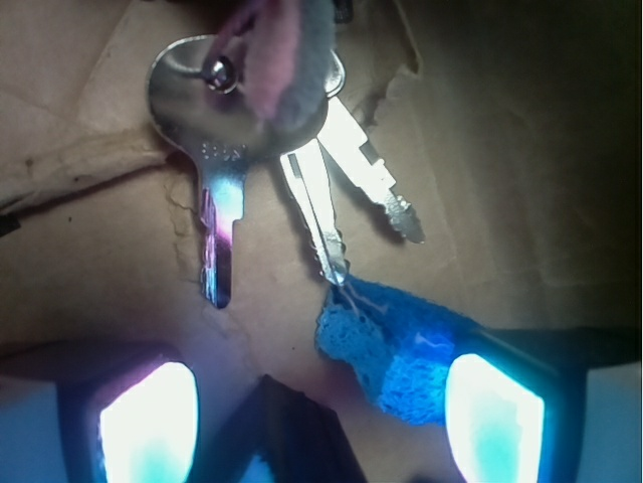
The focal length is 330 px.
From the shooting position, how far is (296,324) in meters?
0.063

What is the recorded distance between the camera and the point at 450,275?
0.071 metres

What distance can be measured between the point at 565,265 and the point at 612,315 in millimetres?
19

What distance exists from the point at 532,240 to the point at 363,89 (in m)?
0.053

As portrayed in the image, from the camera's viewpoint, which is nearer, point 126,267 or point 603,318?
point 126,267

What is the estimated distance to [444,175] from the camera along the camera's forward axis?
0.069 meters

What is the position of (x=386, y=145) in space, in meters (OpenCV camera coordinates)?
(0.016, -0.020, 0.065)

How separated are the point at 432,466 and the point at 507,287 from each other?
1.79 inches

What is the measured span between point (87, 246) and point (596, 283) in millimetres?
108

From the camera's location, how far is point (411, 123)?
0.066 meters

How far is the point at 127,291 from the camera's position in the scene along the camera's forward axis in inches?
2.10

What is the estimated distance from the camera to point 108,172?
0.156 feet

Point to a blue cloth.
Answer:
(386, 341)

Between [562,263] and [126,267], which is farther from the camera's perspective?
[562,263]

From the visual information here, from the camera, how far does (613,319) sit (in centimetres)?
7.5

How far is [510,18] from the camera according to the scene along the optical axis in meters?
0.064

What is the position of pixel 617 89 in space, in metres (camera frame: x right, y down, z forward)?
(0.065, -0.033, 0.061)
